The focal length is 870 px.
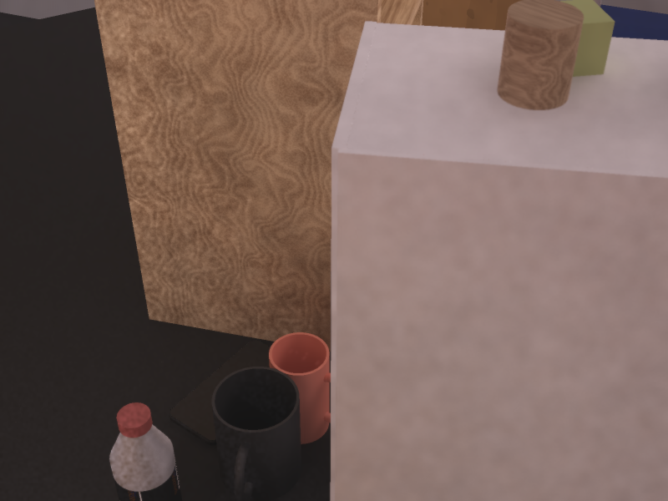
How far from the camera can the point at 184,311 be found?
1.11 m

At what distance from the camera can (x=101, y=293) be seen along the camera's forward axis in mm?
1176

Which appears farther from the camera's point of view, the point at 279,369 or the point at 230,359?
the point at 230,359

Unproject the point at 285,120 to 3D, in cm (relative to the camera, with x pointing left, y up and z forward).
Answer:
(5.1, 13.5, 90.0)

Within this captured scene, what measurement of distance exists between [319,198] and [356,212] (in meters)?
0.47

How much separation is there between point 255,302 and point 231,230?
110 mm

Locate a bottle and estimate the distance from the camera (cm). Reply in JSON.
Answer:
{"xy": [143, 458], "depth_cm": 78.5}

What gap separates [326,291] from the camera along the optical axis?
1.03 metres

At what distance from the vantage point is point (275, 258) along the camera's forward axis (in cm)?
101.9

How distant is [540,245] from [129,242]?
0.89 metres

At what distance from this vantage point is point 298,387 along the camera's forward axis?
3.013 ft

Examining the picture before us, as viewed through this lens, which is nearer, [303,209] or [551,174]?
[551,174]

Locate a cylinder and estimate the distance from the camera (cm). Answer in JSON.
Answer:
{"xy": [539, 53], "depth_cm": 47.6}

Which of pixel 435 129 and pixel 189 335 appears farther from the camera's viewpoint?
pixel 189 335

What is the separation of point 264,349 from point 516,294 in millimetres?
618

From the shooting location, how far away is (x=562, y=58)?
479mm

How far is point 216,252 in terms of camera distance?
3.398 ft

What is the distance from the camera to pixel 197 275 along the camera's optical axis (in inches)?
41.98

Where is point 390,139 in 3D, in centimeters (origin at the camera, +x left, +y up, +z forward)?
(-3.1, 6.1, 47.1)
